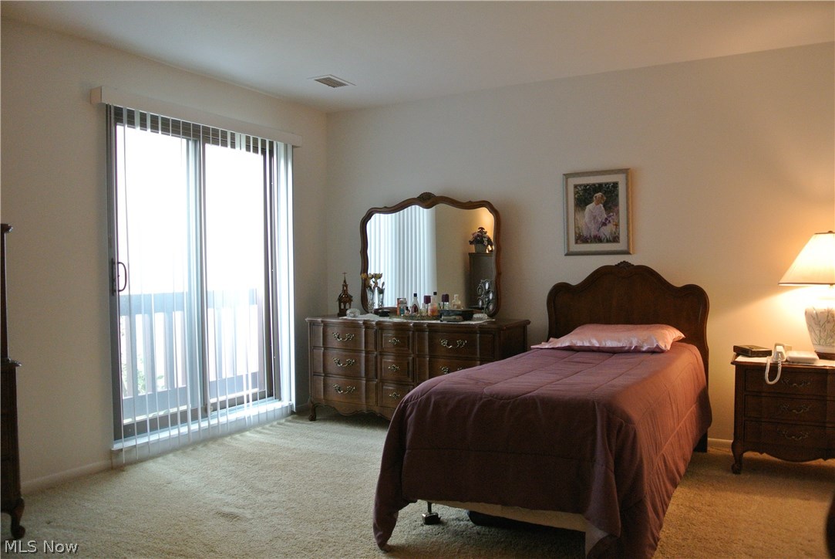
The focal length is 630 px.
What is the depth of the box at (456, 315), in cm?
440.1
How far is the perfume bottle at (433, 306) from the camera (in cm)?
457.6
